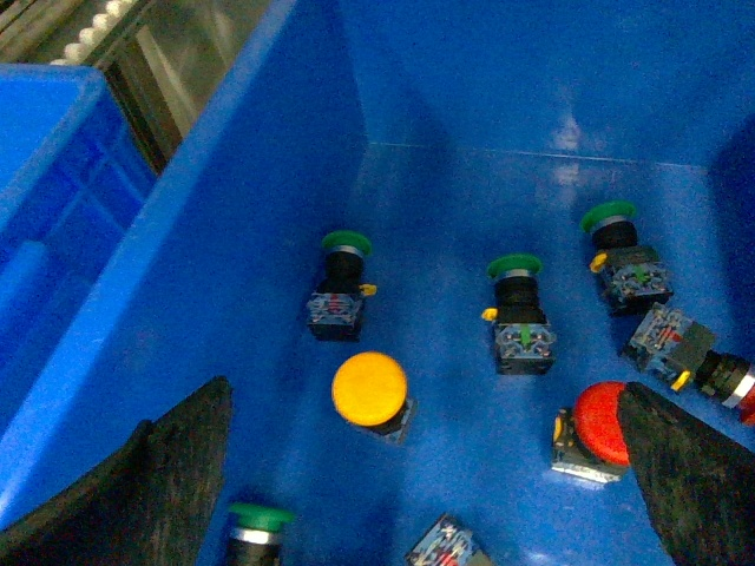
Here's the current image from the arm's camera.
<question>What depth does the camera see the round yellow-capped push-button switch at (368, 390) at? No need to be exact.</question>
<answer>It's 24 centimetres away.</answer>
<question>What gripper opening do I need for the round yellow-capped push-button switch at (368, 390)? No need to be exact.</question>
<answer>Looks like 4 centimetres.</answer>
